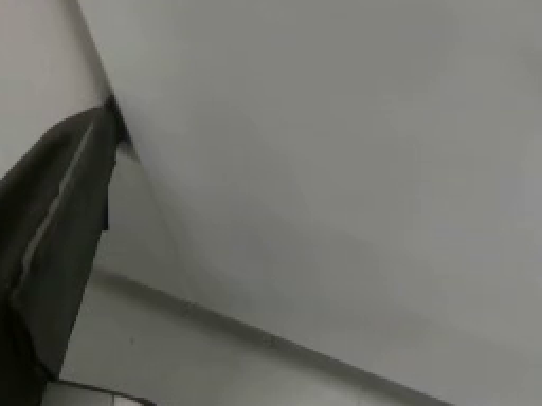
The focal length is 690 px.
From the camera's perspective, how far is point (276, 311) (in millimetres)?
680

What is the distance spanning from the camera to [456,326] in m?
0.548

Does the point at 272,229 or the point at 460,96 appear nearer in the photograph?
the point at 460,96

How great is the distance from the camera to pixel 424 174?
415 mm

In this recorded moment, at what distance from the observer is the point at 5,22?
1.395 feet

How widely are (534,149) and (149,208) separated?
0.357 m

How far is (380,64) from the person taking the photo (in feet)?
1.183

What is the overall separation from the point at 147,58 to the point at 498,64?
0.746ft

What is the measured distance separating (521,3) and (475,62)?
0.043m

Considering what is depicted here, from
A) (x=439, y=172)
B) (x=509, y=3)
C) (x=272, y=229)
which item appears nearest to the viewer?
(x=509, y=3)

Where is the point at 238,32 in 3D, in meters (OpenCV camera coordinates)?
(-0.018, -0.098, 0.390)

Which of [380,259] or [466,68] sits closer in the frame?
[466,68]

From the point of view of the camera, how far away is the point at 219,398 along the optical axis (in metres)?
0.791

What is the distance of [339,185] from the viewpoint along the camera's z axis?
0.464 meters

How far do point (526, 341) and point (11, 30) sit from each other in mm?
421

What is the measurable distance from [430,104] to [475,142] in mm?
34

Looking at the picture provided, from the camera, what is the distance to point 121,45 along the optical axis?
449 millimetres

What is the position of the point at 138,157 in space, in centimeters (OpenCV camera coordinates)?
(-10.3, -3.7, 55.4)

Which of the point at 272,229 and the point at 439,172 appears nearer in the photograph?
the point at 439,172

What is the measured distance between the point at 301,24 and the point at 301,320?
0.370 meters

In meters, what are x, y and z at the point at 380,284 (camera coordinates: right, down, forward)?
(0.088, 0.064, 0.547)

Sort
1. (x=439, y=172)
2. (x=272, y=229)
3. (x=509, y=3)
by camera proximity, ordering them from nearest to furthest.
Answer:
(x=509, y=3)
(x=439, y=172)
(x=272, y=229)

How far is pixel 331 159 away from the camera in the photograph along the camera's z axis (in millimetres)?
445
